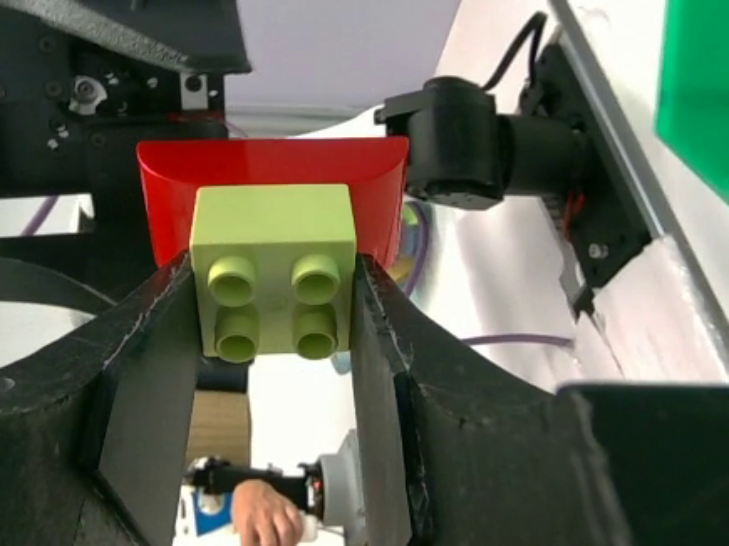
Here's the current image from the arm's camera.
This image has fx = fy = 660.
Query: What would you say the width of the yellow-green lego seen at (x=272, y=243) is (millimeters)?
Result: About 31 millimeters
